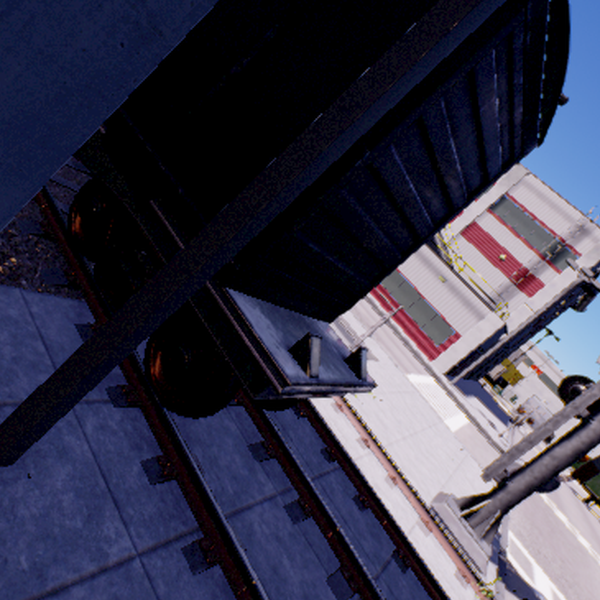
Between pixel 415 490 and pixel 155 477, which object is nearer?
pixel 155 477

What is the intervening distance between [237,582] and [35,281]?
323 cm

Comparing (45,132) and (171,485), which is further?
(171,485)

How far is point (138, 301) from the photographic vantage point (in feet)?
9.85

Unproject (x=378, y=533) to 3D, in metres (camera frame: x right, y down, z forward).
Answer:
(1.01, 3.08, 7.79)

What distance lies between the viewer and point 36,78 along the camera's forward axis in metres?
2.04

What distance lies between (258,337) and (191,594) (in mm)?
1865

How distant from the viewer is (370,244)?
5700 mm

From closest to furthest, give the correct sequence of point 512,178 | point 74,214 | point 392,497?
point 74,214 < point 392,497 < point 512,178

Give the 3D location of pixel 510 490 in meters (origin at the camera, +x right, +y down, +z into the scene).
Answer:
(3.79, 3.39, 10.73)

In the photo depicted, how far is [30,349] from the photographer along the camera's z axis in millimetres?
4238

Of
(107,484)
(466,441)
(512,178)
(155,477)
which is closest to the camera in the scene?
(107,484)

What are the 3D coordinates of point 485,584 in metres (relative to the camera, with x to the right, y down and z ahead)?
(2.87, 4.41, 9.42)

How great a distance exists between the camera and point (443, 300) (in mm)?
35408

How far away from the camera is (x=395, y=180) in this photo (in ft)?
15.8

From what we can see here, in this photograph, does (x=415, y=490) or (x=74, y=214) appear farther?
(x=415, y=490)

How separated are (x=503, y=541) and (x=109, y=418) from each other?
13393mm

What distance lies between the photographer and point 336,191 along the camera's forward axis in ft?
14.0

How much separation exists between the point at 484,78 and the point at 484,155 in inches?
59.5

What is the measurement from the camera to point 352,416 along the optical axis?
10.4m

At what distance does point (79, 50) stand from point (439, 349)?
34.6 m

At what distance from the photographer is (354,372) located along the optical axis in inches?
242

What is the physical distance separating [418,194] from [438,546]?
256 inches
